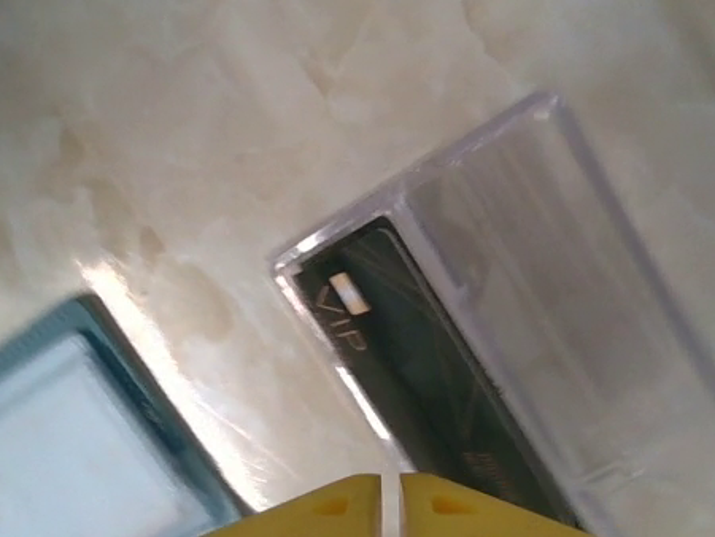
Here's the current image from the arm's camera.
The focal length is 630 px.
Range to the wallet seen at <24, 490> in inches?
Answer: About 7.7 inches
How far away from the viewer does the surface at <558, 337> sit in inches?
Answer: About 6.9 inches
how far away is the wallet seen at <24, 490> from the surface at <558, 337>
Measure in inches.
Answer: About 6.6 inches
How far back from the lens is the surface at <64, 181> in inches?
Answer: About 7.4 inches
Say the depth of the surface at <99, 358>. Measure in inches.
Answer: About 7.5 inches
